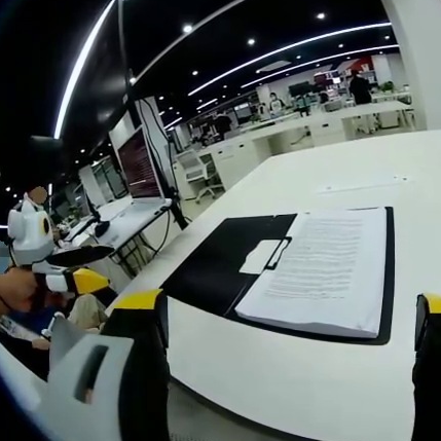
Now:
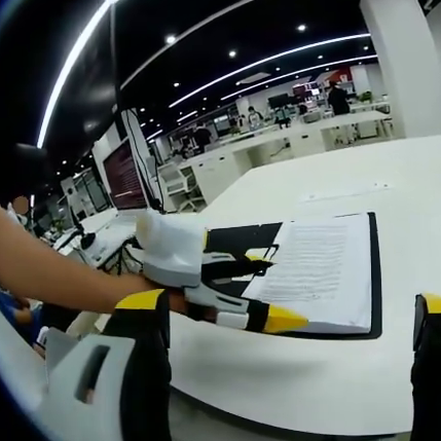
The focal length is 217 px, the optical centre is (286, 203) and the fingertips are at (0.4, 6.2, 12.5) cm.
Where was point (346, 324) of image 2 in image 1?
[353, 327]
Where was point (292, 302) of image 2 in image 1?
[300, 300]
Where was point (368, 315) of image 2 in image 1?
[377, 318]
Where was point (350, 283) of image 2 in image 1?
[361, 281]
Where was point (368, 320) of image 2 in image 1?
[376, 324]
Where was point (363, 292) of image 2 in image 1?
[374, 292]
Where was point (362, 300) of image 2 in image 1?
[372, 301]
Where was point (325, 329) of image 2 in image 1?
[331, 331]
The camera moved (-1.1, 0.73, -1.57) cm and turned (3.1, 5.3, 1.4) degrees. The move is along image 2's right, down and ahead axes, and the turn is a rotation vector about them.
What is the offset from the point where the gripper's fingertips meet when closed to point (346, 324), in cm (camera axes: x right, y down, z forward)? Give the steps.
Same point in image 1: (353, 327)
Lens distortion: too large to triangulate
Depth ≈ 24.2 cm
Right of the camera ≈ 7.7 cm
Down from the camera ≈ 15.5 cm
From the fingertips = (right, down, depth) − fingertips = (7.7, 15.5, 24.2) − (0.4, 6.2, 12.5) = (7.3, 9.3, 11.7) cm
Between the fingers? no
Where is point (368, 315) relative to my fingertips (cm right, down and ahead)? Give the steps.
Same point in image 1: (377, 318)
Lens distortion: too large to triangulate
Depth ≈ 24.5 cm
Right of the camera ≈ 10.7 cm
Down from the camera ≈ 14.6 cm
From the fingertips = (right, down, depth) − fingertips = (10.7, 14.6, 24.5) − (0.4, 6.2, 12.5) = (10.3, 8.4, 12.0) cm
Between the fingers? no
